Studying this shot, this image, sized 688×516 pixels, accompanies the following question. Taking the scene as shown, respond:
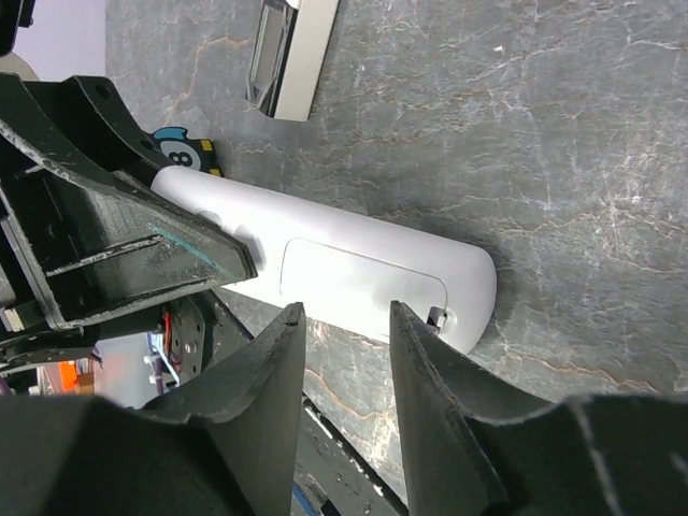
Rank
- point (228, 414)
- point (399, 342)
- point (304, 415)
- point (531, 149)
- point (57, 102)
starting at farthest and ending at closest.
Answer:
point (304, 415)
point (57, 102)
point (531, 149)
point (399, 342)
point (228, 414)

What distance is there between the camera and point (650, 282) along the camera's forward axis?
12.9 cm

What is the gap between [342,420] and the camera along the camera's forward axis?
0.249m

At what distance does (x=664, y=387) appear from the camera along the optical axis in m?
0.128

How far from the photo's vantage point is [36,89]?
0.196 metres

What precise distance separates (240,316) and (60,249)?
159mm

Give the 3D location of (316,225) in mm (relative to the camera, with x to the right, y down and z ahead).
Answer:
(-10, -12, 168)

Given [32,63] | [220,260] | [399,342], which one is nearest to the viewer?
[399,342]

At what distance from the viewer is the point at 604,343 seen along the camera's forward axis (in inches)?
5.52

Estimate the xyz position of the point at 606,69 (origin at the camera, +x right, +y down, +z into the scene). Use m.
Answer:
(0.076, -0.055, 0.132)

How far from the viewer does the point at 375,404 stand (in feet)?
0.743

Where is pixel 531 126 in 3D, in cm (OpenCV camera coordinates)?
(6.2, -4.3, 15.2)

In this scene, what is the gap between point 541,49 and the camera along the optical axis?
0.146 metres

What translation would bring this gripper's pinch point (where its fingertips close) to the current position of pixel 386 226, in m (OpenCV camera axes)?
(0.014, -0.029, 0.018)

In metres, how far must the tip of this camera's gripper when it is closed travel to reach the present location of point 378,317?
0.021

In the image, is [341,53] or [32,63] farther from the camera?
[32,63]

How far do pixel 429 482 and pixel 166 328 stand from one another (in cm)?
37.7

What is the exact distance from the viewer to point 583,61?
13.7 cm

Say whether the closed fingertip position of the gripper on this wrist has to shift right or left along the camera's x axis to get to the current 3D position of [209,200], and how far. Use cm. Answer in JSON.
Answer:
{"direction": "left", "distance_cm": 5.3}

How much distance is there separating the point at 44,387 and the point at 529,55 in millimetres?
954

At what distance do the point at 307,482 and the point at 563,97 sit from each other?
24.8 centimetres

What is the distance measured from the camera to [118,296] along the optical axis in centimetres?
19.1

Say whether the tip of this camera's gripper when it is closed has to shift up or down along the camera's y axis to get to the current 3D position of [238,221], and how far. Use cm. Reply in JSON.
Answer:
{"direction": "up", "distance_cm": 3.1}

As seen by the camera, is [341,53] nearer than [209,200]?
No

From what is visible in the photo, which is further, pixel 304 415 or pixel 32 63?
pixel 32 63

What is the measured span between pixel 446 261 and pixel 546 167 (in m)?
0.044

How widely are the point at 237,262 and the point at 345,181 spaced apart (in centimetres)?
7.9
